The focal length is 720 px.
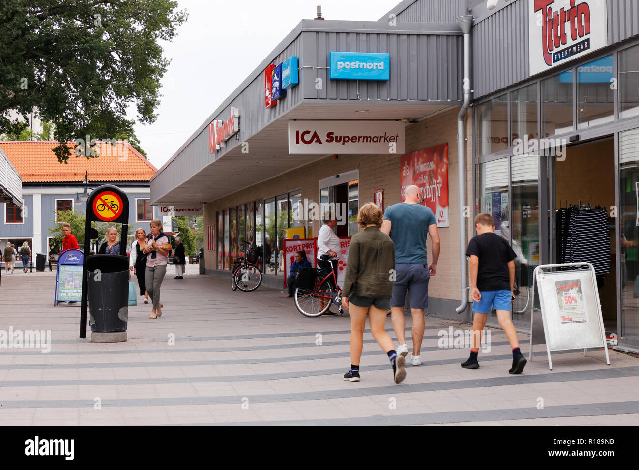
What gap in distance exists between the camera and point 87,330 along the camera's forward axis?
11281 mm

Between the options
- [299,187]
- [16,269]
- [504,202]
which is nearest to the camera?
[504,202]

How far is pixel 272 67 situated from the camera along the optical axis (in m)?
12.5

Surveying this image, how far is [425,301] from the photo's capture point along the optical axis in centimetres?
757

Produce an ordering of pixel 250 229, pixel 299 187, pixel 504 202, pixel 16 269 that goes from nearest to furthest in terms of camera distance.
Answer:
pixel 504 202 < pixel 299 187 < pixel 250 229 < pixel 16 269

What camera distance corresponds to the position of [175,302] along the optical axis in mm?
16922

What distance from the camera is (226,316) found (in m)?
13.3

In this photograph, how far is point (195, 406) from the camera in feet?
19.9

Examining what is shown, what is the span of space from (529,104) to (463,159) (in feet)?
5.35

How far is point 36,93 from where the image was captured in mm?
22328

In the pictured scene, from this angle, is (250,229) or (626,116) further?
(250,229)

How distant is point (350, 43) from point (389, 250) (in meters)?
5.17

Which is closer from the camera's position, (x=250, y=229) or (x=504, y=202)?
(x=504, y=202)

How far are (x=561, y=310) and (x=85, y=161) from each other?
50.5m

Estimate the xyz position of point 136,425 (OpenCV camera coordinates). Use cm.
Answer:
(-138, 143, 540)

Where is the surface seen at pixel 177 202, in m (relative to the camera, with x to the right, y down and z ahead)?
(-6.85, -1.57, 34.50)

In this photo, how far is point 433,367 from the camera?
25.0 feet

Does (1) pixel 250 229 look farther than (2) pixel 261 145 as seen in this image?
Yes

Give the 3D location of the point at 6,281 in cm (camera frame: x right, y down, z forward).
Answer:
(-1224, 184, 2803)

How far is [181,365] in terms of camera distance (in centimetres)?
810

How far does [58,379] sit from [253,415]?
2.65 metres

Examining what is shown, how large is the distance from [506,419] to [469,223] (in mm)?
6310

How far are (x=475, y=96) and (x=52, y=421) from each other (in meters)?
8.15
